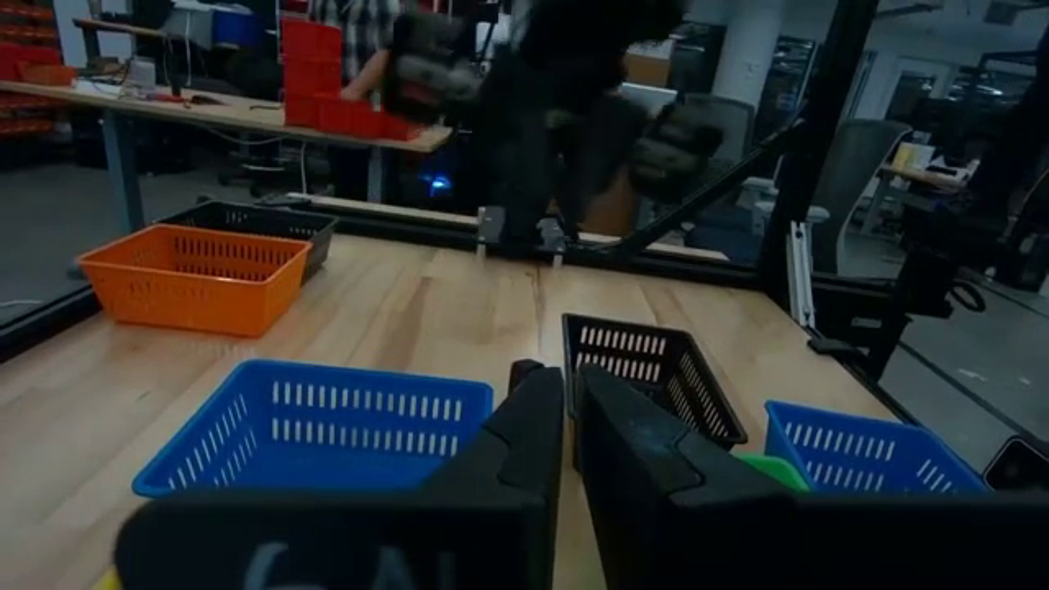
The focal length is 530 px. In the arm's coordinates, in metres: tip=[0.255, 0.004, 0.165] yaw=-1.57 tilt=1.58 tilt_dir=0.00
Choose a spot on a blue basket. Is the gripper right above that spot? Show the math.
Blue basket: pixel (854, 453)
Spot straight below the gripper: below the picture
Error right in the picture ≈ 0.242 m
Error up in the picture ≈ 0.218 m
Picture right, in the arm's axes = (cos(yaw), sin(yaw)) = (cos(-1.57), sin(-1.57)) = (0.001, -1.000)
Picture up, in the arm's axes = (-sin(yaw), cos(yaw)) = (1.000, 0.001)
Move = error right × picture right + error up × picture up = 0.242 × (0.001, -1.000) + 0.218 × (1.000, 0.001) = (0.218, -0.242) m
Target = tip + move = (0.255, 0.004) + (0.218, -0.242) = (0.473, -0.238) m
Distance to move = √(0.218² + (-0.242)²) = 0.326 m
Lined up (within 0.02 m)? 0.326 ≥ 0.02, so no
